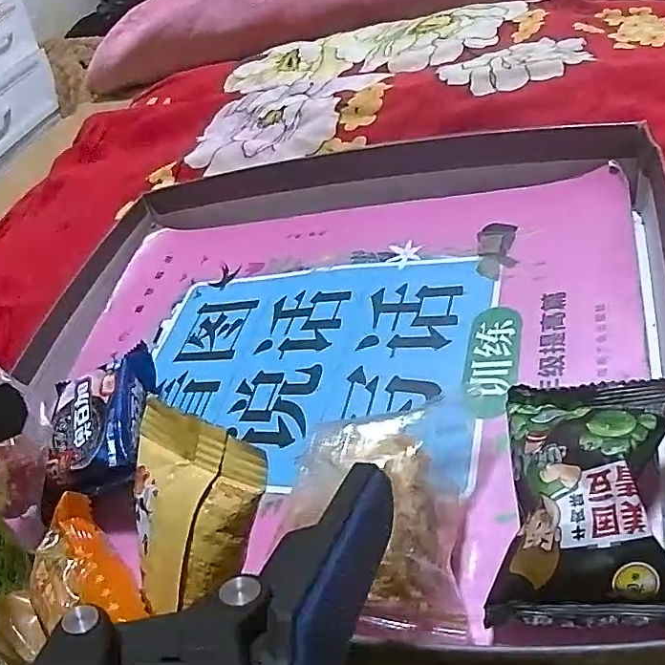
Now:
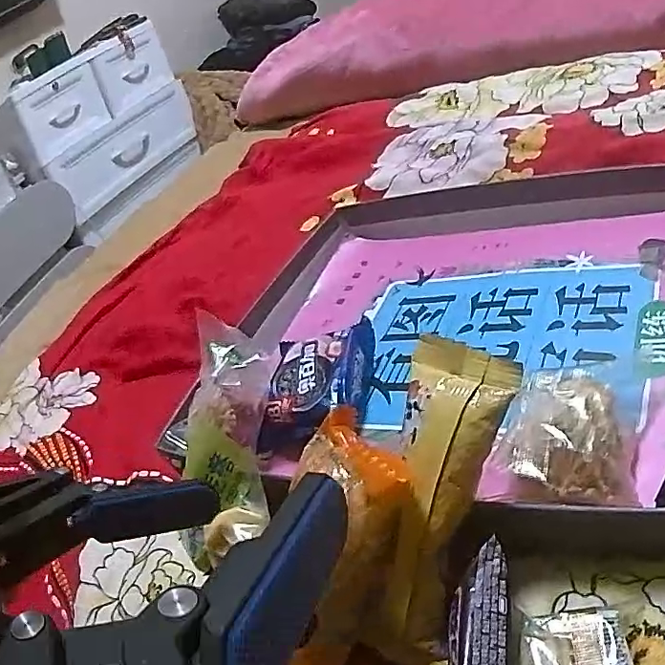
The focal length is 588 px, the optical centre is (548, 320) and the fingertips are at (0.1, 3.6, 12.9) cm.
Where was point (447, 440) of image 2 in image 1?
[181, 558]
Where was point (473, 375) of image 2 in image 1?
[208, 461]
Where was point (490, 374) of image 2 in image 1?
[228, 462]
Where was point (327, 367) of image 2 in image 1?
[101, 409]
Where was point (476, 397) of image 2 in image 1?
[210, 497]
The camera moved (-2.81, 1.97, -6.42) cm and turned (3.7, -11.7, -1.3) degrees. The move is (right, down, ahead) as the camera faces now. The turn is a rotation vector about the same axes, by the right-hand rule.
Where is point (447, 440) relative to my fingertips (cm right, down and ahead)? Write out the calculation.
Same point in image 1: (181, 558)
Lens distortion: too large to triangulate
Estimated depth ≈ 17.5 cm
Right of the camera ≈ -3.1 cm
Down from the camera ≈ 3.7 cm
Offset = (right, down, depth) - fingertips = (-3.1, 3.7, 17.5) - (0.1, 3.6, 12.9) = (-3.2, 0.1, 4.6) cm
Between the fingers? no
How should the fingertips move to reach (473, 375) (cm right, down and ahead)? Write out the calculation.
Same point in image 1: (208, 461)
Lens distortion: too large to triangulate
Estimated depth ≈ 18.5 cm
Right of the camera = (x - centre x) × depth / focal length = (473 - 548) × 18.5 / 588 = -2.4 cm
Down from the camera = (y - centre y) × depth / focal length = (375 - 320) × 18.5 / 588 = 1.7 cm
Offset = (right, down, depth) - fingertips = (-2.4, 1.7, 18.5) - (0.1, 3.6, 12.9) = (-2.5, -1.9, 5.6) cm
Between the fingers? no
